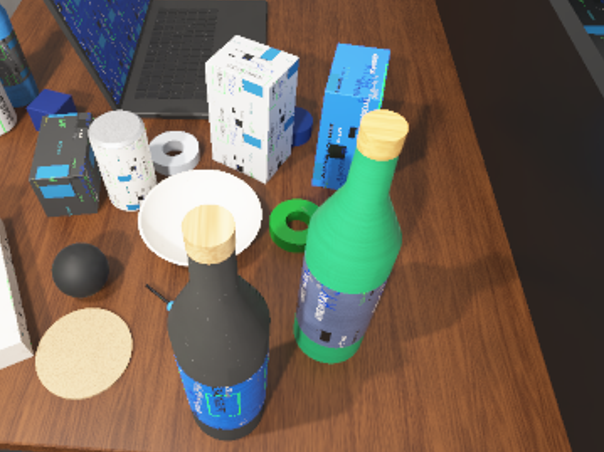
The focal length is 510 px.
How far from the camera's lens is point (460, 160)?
0.754 m

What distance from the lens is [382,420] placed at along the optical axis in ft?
1.706

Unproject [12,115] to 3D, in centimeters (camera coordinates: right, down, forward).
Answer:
(-43.7, -16.9, 71.9)

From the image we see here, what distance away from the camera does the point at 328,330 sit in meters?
0.489

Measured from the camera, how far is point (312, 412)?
51.7 cm

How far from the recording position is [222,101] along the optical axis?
2.049 feet

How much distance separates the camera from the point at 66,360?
20.41 inches

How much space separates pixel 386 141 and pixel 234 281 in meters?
0.129

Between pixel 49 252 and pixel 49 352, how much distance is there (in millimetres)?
138

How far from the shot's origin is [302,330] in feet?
1.727

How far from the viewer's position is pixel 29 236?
0.615m

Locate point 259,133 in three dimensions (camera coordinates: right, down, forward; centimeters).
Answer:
(-5.4, -11.6, 63.3)

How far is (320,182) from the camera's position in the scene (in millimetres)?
696

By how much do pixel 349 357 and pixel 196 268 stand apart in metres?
0.308

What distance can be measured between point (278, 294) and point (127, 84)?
44.3 cm

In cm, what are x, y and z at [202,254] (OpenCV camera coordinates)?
(-5.5, 1.6, 27.3)
